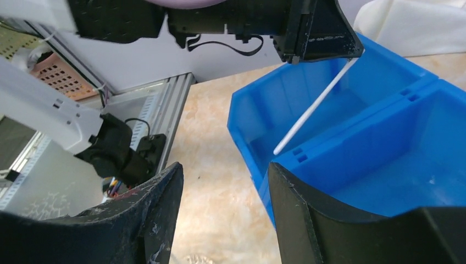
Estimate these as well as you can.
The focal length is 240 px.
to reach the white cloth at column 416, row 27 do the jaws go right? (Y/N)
Y.
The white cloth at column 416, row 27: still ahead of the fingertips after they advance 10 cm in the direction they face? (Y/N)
Y.
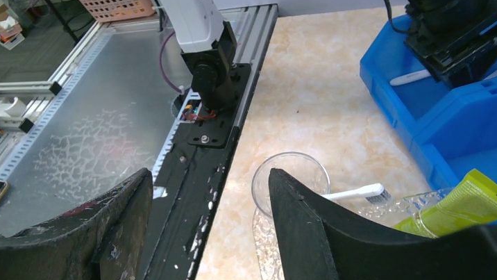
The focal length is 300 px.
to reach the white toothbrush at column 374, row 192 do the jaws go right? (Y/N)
Y.
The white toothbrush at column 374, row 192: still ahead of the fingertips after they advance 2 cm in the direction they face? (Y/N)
Y.
